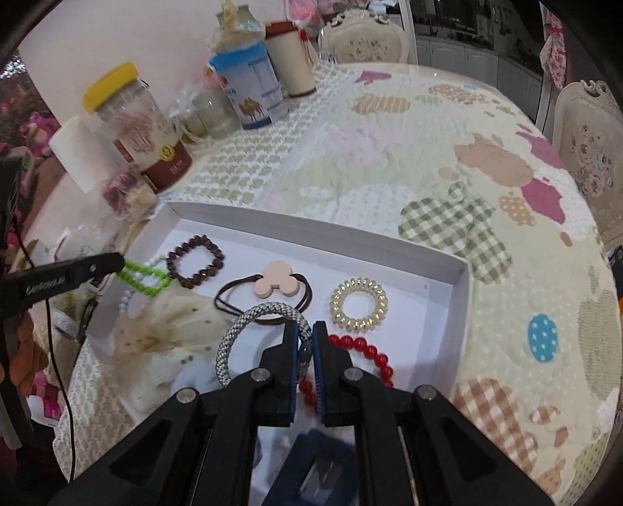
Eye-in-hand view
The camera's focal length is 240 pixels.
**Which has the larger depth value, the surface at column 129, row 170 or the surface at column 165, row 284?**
The surface at column 129, row 170

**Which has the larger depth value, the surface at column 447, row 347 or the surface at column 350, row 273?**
The surface at column 350, row 273

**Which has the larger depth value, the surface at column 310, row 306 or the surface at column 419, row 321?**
The surface at column 310, row 306

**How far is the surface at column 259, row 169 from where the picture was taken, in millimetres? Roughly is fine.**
307 millimetres

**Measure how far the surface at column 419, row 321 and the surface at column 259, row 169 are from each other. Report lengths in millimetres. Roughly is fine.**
272 millimetres

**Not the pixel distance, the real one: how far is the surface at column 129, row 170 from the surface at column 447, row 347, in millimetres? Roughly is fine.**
470 millimetres

